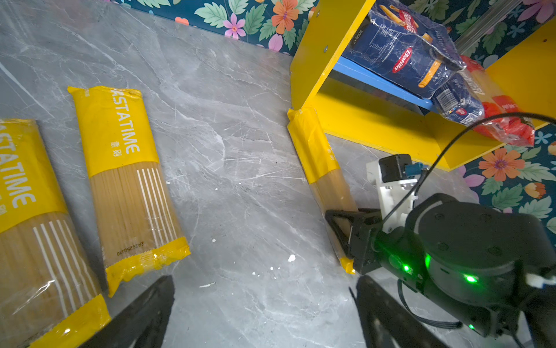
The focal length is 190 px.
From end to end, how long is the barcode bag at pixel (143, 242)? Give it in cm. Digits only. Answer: 25.4
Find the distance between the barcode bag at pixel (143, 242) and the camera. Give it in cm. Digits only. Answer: 21.6
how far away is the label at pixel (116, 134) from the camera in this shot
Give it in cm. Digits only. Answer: 26.2
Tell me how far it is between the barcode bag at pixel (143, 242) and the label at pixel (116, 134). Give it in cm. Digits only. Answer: 14.5
